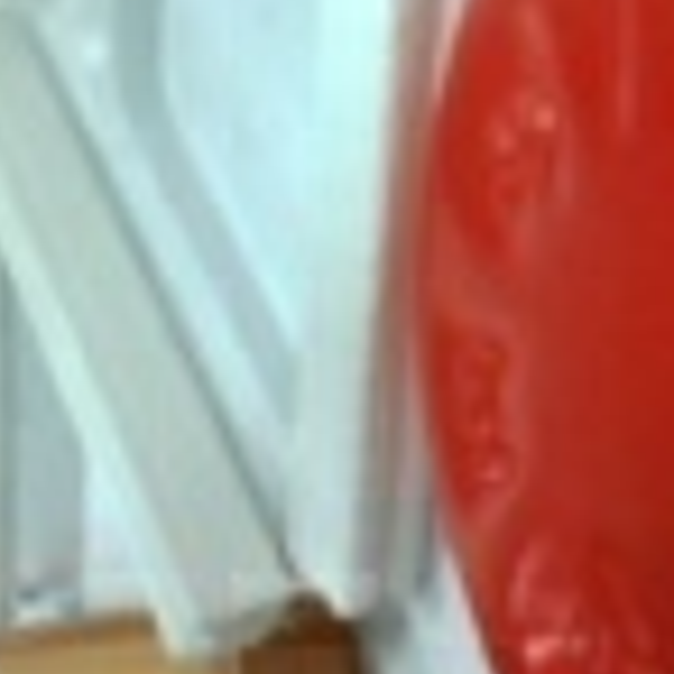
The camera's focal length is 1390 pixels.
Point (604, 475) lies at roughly 8.1 cm from the camera.
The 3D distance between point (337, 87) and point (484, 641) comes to 4.3 cm.
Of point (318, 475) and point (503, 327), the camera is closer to point (503, 327).
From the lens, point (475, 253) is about 9.5 cm away.
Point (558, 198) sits 8.4 cm from the camera.
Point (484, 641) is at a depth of 9.7 cm.
